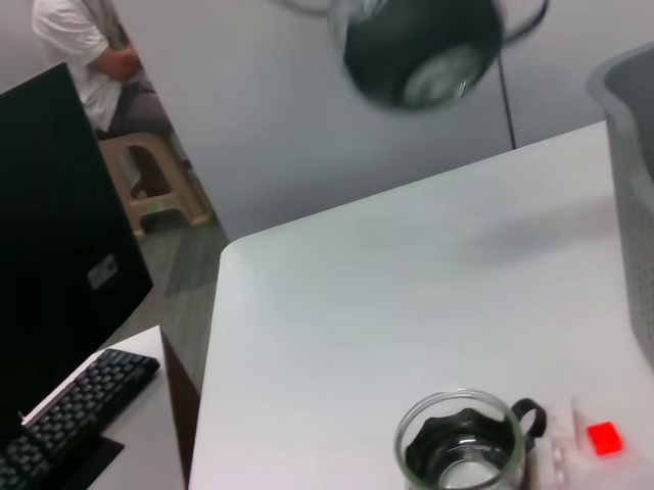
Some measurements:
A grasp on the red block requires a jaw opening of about 1.5 cm.
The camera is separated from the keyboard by 88.0 cm.
